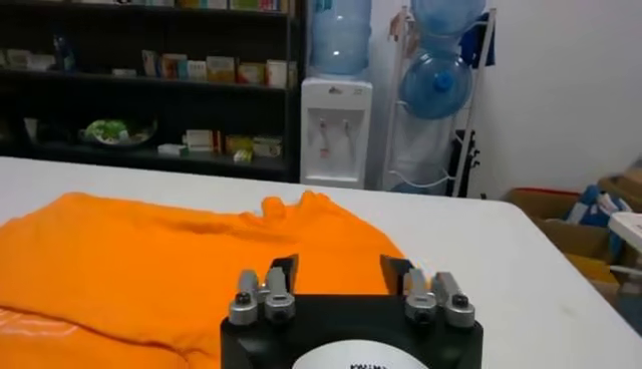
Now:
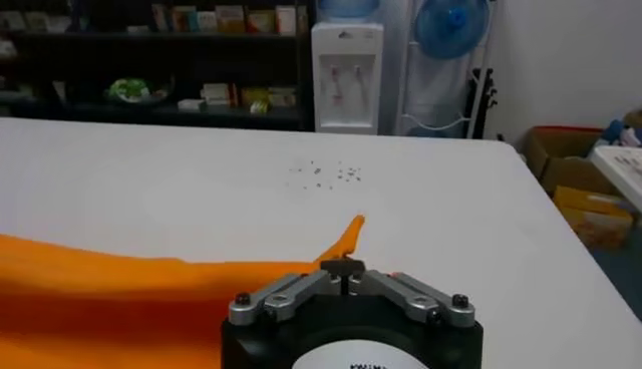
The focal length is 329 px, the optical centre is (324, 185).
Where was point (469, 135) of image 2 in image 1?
[455, 193]
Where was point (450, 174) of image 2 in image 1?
[462, 238]
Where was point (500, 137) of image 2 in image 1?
[484, 197]
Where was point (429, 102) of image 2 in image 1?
[414, 160]
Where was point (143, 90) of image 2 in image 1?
[122, 133]
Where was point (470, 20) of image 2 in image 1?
[457, 84]
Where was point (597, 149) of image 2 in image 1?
[612, 215]
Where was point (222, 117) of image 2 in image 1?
[203, 164]
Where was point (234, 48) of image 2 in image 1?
[221, 97]
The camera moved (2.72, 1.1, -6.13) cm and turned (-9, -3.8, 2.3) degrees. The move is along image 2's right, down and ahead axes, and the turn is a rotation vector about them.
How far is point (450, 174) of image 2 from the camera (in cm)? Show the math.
Match in image 1: (462, 238)
Lens distortion: small
Without the rotation = (462, 238) rotated by (9, 3.8, -2.3) degrees = (488, 181)
Shift in x = 488 - 450 = 38 px
Pixels from centre = 488 - 324 = 164 px
Depth = (focal length * move right - pixels from centre * move ahead) / shift = (329 * 2.72 - 164 * (-6.13)) / 38 = (894.88 - (-1005.32)) / 38 = 1900.2 / 38 = 50.0 cm
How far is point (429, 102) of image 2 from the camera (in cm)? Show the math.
Match in image 1: (414, 160)
Lens distortion: small
Without the rotation = (414, 160) rotated by (9, 3.8, -2.3) degrees = (438, 102)
Shift in x = 438 - 429 = 9 px, too small to triangulate
Depth ≈ 179.1 cm
